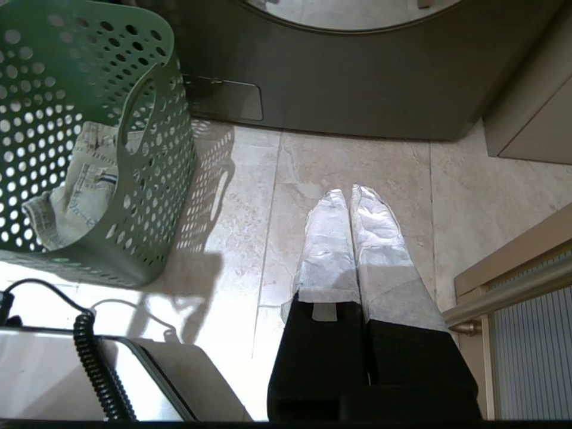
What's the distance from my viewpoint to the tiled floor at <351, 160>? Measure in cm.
81 centimeters

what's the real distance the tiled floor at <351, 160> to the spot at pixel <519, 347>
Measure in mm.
472 millimeters

